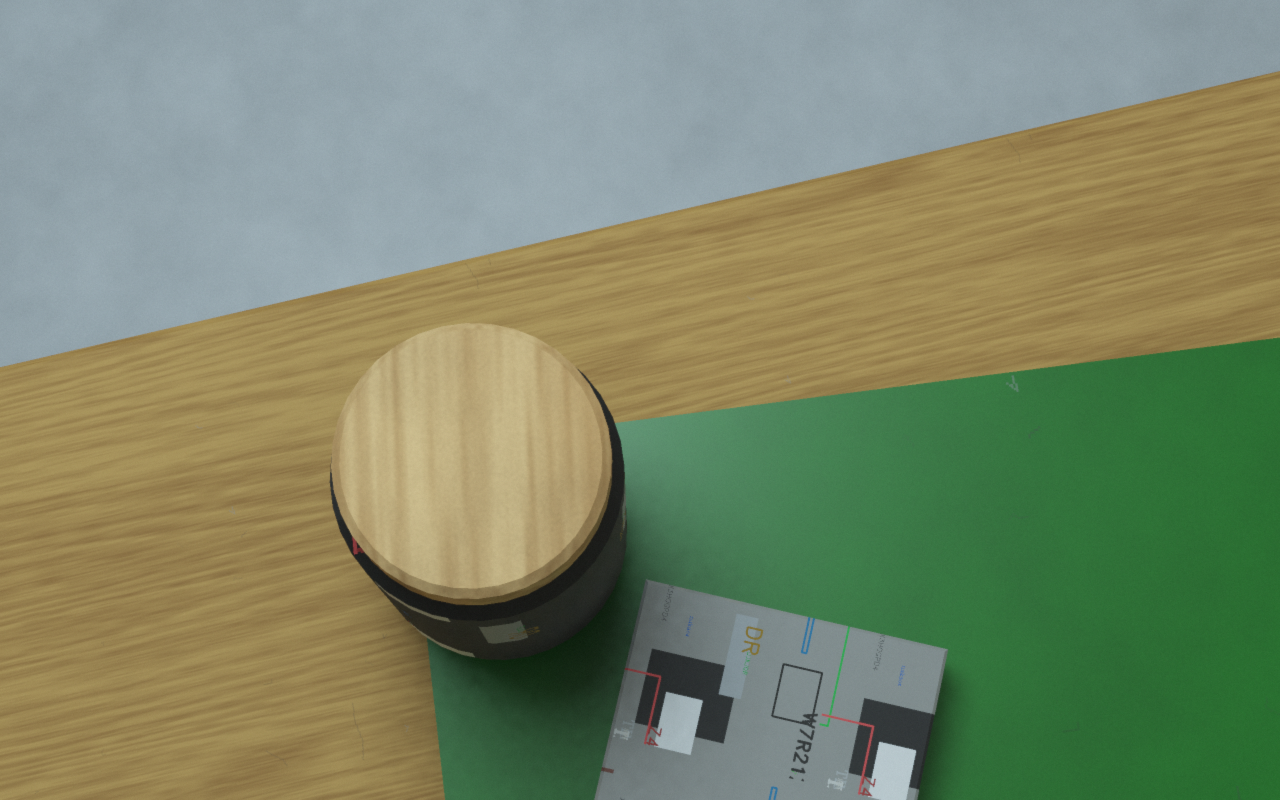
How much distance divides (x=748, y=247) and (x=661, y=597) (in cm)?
10.4

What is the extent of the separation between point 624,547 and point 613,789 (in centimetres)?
6.1

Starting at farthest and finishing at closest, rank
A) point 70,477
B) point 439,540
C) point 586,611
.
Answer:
point 70,477, point 586,611, point 439,540

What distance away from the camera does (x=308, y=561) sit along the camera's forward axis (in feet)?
2.031

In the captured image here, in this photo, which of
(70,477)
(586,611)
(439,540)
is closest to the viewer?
(439,540)

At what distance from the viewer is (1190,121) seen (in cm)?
64.4

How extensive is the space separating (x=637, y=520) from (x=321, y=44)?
0.746 meters

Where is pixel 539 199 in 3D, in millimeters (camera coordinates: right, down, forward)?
(-55, -110, 1288)

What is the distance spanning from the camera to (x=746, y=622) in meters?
0.592

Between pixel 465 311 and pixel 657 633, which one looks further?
pixel 465 311

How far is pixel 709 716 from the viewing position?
58.7cm

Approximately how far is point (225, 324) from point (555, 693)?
134 mm

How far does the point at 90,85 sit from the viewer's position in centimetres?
130.2

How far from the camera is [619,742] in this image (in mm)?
586

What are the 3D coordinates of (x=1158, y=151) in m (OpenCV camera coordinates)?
(0.142, -0.068, 0.642)

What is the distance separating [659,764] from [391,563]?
0.115 m

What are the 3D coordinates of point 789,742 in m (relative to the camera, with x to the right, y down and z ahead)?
(0.037, 0.086, 0.586)

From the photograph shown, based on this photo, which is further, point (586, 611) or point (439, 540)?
point (586, 611)

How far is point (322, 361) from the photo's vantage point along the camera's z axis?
63.0 cm

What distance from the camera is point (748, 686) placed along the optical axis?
58.9 cm

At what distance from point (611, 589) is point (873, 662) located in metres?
0.069

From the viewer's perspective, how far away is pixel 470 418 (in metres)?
0.509
